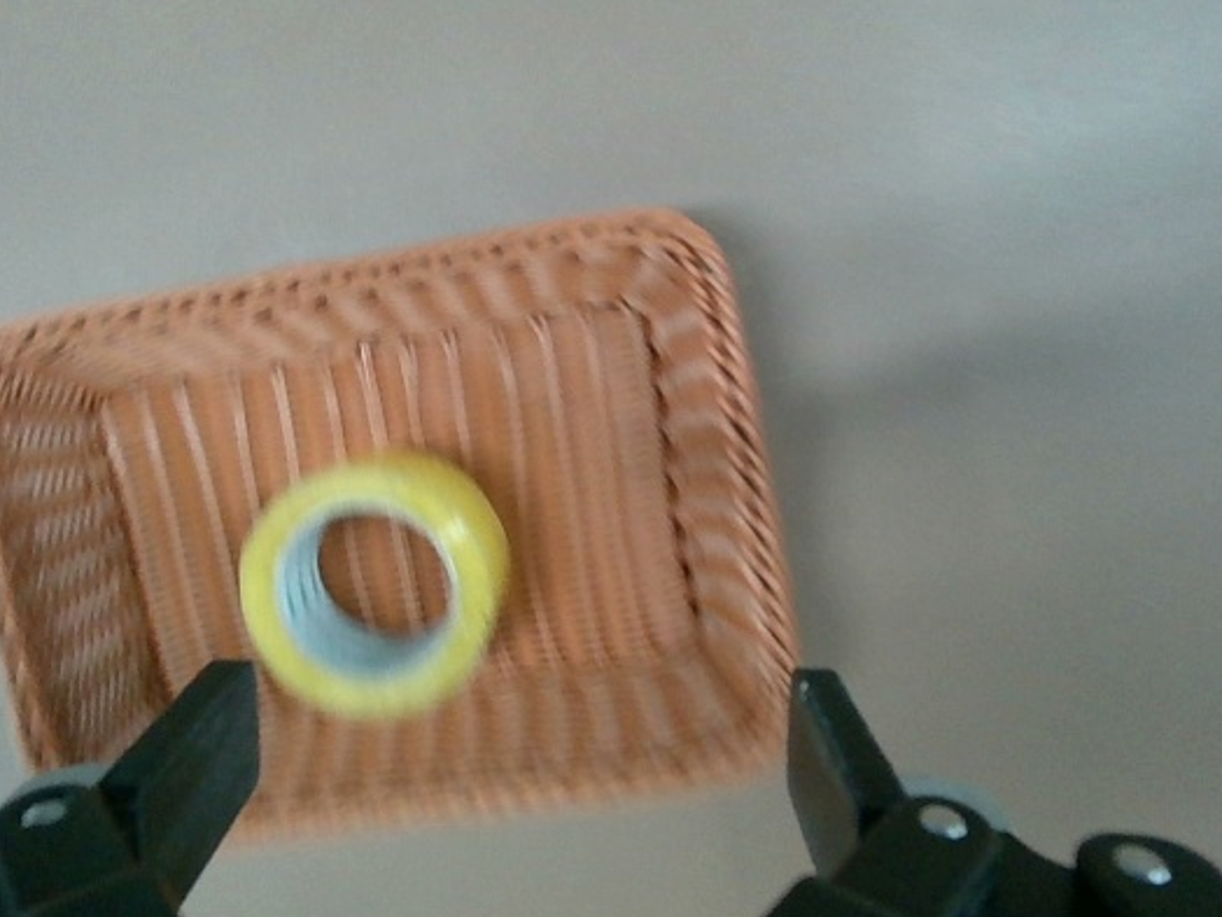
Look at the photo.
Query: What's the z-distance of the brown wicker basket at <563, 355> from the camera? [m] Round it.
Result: About 0.43 meters.
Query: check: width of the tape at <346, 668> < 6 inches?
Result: Yes.
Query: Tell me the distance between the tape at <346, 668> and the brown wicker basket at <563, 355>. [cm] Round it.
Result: About 17 centimeters.
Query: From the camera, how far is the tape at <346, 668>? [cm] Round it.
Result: About 41 centimeters.
